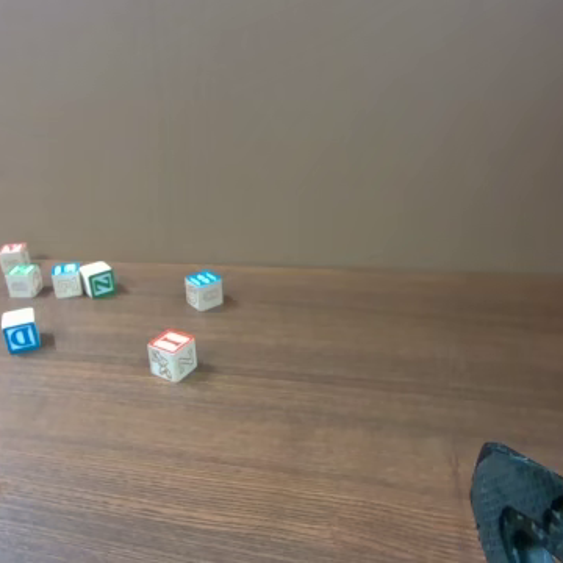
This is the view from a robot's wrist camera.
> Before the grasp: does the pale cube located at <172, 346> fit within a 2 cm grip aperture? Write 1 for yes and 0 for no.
0
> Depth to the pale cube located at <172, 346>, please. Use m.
0.427 m
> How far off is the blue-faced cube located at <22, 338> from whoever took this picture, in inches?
19.0 in
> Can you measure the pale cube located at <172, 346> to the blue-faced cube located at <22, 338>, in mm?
160 mm
